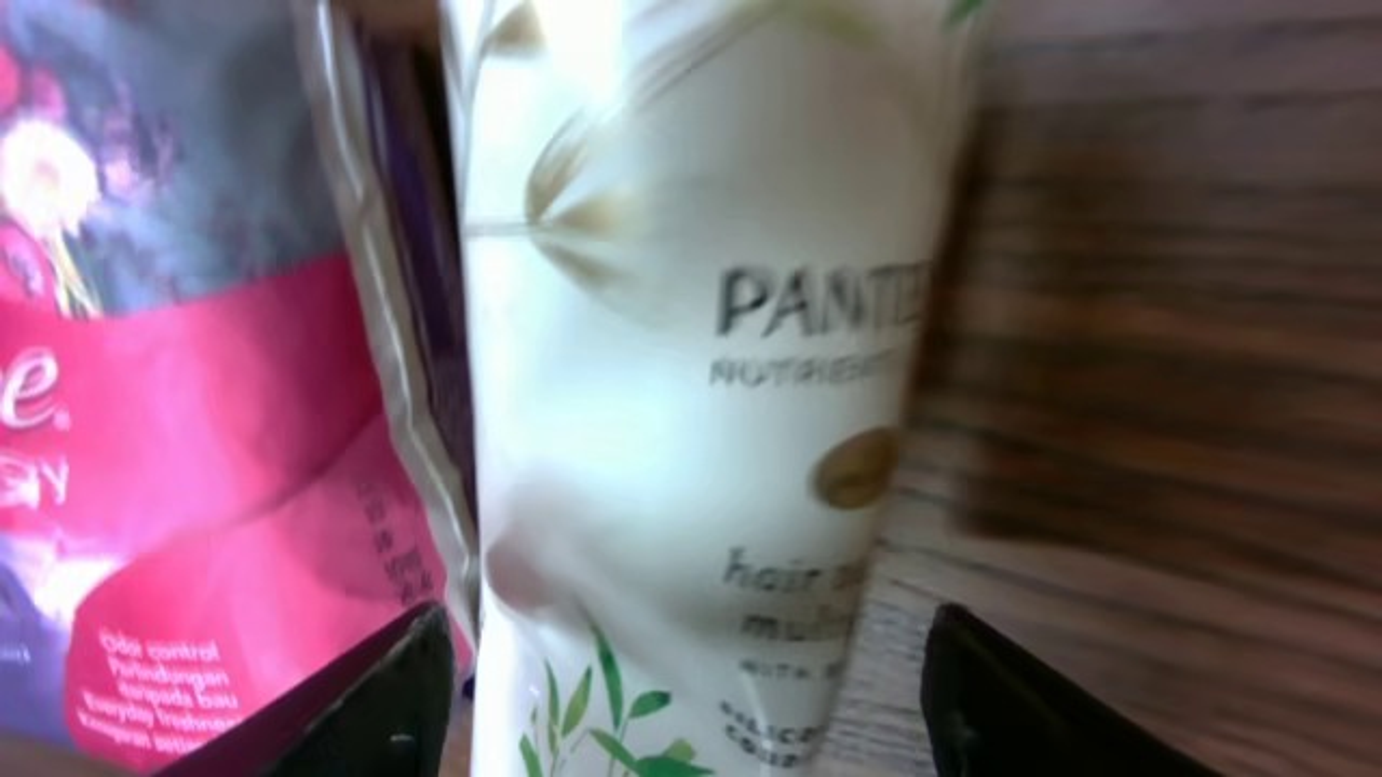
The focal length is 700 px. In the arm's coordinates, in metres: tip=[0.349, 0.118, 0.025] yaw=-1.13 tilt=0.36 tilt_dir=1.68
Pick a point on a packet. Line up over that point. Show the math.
Packet: pixel (707, 143)
Spot straight below the gripper: (683, 642)
Gap right in the image ≈ 0.008 m
Gap up in the image ≈ 0.064 m
Image right, in the arm's axes = (cos(yaw), sin(yaw)) = (cos(-1.13), sin(-1.13)) = (0.427, -0.904)
Image up, in the arm's axes = (-sin(yaw), cos(yaw)) = (0.904, 0.427)
Move = gap right × image right + gap up × image up = 0.008 × (0.427, -0.904) + 0.064 × (0.904, 0.427) = (0.061, 0.020) m
New position = tip + move = (0.349, 0.118) + (0.061, 0.020) = (0.410, 0.138) m
Length of the move = √(0.061² + 0.020²) = 0.064 m
Already lined up (within 0.02 m)? 0.064 ≥ 0.02, so no
